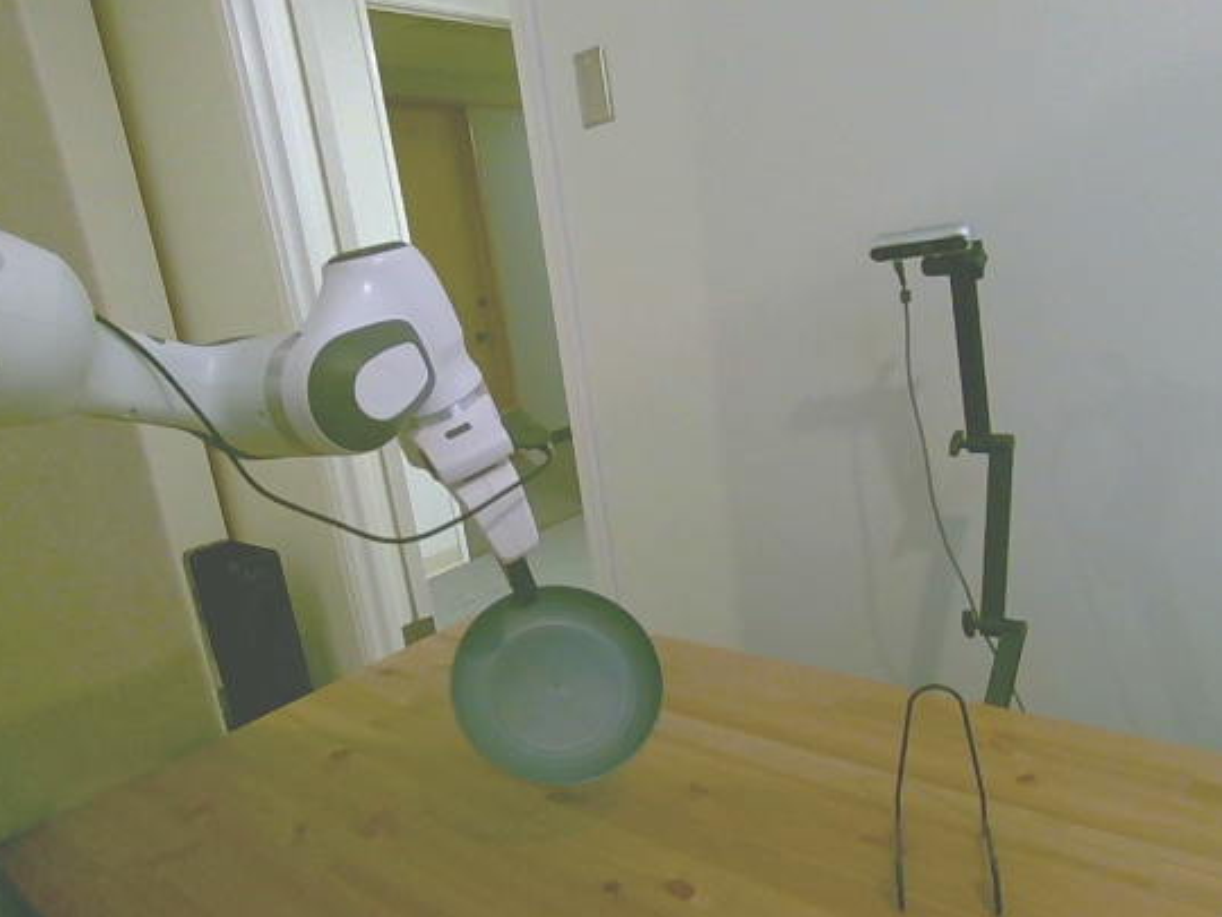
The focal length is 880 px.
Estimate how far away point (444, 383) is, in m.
0.703
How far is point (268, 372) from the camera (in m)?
0.628
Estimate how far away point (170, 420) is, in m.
0.636
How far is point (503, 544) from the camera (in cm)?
70.7
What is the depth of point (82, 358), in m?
0.476
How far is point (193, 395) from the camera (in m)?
0.645
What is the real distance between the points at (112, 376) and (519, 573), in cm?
36.9
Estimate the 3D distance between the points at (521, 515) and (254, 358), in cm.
22.9
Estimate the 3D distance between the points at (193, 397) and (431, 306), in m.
0.185
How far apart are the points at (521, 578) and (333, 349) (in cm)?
29.8
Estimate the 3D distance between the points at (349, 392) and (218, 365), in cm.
12.7
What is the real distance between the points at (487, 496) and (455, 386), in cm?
9.5
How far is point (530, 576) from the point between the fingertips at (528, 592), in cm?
2.5
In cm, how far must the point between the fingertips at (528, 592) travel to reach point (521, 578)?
2.7
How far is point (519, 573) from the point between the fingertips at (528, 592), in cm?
3.3
